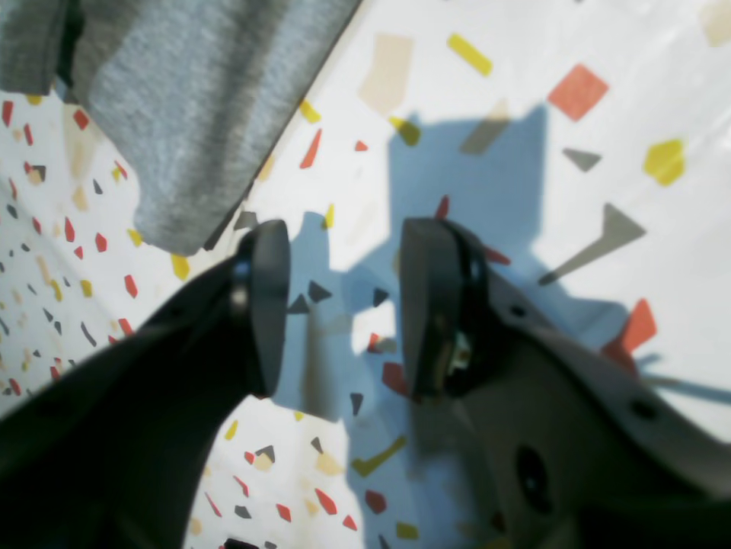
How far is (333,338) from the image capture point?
13.5cm

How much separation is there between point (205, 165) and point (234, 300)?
6.8cm

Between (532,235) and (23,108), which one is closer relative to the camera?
(532,235)

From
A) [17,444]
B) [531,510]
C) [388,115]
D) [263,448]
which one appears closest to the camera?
[17,444]

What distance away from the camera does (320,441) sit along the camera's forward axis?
0.152 metres

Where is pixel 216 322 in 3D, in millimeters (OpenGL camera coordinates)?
(-30, -10, -83)

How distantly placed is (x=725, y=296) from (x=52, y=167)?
0.816 ft

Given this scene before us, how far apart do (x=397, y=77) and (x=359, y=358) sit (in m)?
0.082

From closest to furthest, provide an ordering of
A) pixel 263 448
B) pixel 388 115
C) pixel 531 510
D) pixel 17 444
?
pixel 17 444 → pixel 531 510 → pixel 388 115 → pixel 263 448

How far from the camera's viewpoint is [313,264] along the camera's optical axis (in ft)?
0.431

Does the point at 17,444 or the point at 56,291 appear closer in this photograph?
the point at 17,444

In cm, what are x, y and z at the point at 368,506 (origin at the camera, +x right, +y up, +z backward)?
(0.1, -8.4, -14.9)

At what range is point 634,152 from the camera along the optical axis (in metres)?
0.086

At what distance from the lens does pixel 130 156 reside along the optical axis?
6.11 inches

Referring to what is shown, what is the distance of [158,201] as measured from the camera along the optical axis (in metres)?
0.141

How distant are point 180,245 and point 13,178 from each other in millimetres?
135

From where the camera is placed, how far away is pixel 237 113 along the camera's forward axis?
12.6 cm

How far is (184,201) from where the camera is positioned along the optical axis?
0.138 m

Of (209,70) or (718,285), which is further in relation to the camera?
(209,70)

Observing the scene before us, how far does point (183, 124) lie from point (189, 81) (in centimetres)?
1.3

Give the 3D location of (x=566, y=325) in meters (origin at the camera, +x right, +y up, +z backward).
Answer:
(0.048, -0.012, -0.100)

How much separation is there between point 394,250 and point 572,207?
0.045 m

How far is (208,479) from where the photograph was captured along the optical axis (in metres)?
0.196
